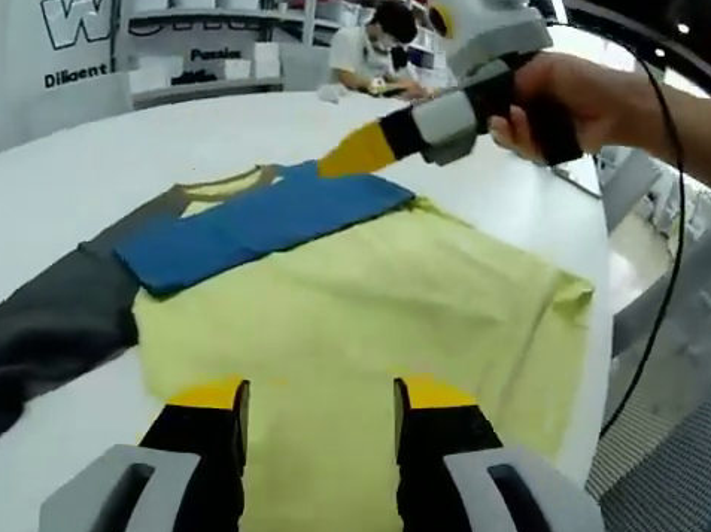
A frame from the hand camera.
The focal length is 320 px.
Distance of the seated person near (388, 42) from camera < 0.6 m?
No.

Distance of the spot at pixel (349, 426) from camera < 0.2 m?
Yes.

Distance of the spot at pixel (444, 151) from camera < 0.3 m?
Yes.

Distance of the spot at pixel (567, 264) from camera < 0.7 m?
Yes.

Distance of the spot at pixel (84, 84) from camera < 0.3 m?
No.

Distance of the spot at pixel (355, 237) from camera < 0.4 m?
Yes.

